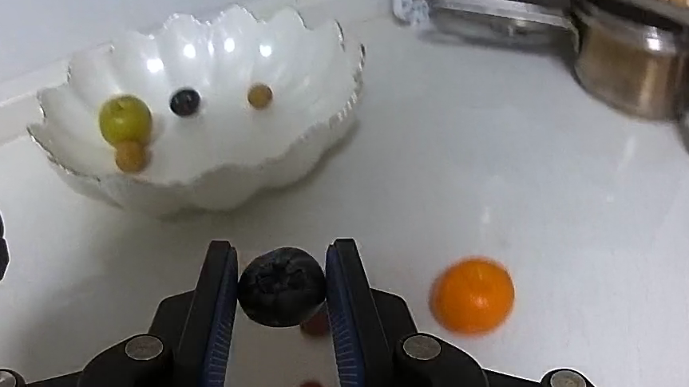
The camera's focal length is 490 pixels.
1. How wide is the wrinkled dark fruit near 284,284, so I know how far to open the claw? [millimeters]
My estimate is 21mm.
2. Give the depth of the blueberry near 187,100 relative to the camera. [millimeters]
I'd say 452mm.
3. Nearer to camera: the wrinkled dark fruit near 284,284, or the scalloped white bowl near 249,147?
The wrinkled dark fruit is nearer the lens.
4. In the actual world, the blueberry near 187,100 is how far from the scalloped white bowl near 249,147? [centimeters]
Around 8.3cm.
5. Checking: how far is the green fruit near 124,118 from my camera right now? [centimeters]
Maybe 40.3cm.
